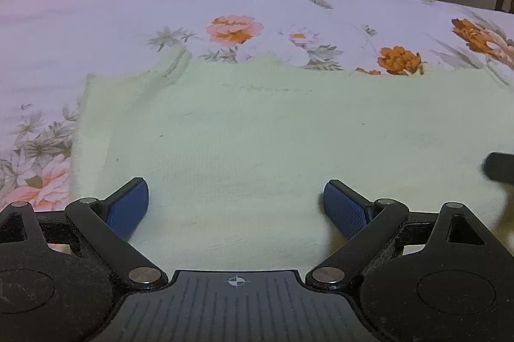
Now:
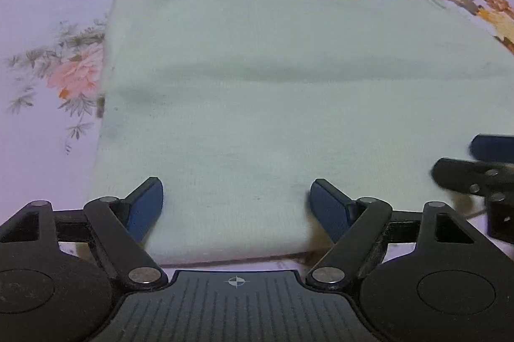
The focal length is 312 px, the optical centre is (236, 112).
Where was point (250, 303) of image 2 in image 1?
on the gripper
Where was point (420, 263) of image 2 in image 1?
on the gripper
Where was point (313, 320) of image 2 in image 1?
on the gripper
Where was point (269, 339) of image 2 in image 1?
on the gripper
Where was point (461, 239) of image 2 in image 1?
on the gripper
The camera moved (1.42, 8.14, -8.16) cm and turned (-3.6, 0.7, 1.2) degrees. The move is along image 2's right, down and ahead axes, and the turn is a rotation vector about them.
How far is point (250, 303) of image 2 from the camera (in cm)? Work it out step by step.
Match in image 1: it moves with the camera, so can't triangulate
Estimated depth ≈ 5.4 cm
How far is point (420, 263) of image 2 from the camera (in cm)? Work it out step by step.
Match in image 1: it moves with the camera, so can't triangulate
Estimated depth ≈ 5.8 cm
